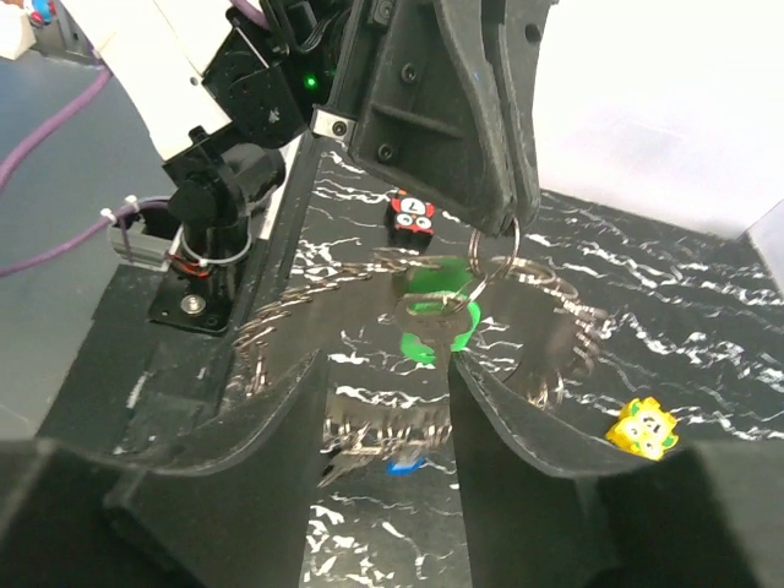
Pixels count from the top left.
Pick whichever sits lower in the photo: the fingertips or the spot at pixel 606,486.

the spot at pixel 606,486

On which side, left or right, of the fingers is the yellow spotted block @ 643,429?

right

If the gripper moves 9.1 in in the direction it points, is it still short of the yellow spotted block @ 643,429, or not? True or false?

false

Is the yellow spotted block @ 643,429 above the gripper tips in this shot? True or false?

false

